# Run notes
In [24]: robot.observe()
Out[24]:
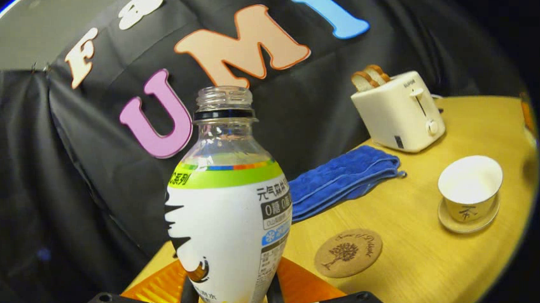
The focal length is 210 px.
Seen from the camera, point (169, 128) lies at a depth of 626 millimeters.
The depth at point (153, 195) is 614 millimeters.
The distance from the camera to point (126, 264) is 477 millimeters.
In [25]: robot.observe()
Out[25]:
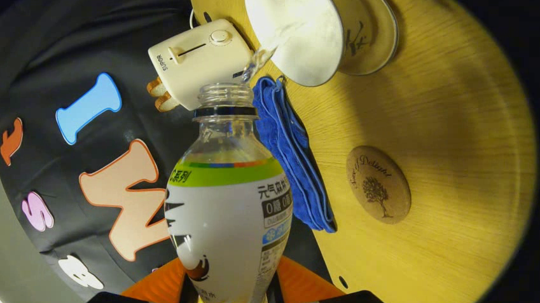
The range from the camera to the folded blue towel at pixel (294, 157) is 309 millimeters.
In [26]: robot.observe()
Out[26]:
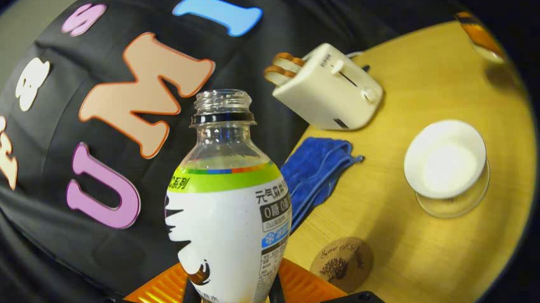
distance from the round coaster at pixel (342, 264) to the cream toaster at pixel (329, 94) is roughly 286 millimeters
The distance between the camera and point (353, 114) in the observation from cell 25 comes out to 180 millimeters.
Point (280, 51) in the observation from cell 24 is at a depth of 579 millimeters.
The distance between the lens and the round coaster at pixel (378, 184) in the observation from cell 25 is 181 millimeters.
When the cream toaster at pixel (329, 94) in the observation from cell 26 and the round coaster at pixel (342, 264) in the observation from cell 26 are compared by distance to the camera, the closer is the round coaster.
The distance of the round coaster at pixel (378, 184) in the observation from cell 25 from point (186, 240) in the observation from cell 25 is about 182 millimeters.
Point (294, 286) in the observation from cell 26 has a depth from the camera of 85 millimeters.
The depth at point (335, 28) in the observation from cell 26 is 582 millimeters.
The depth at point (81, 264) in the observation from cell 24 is 336 millimeters.
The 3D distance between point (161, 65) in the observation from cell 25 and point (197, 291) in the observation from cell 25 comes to 317 millimeters.
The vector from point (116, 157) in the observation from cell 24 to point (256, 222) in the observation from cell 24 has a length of 740 millimeters.
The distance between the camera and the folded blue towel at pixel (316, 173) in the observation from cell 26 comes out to 356 millimeters.
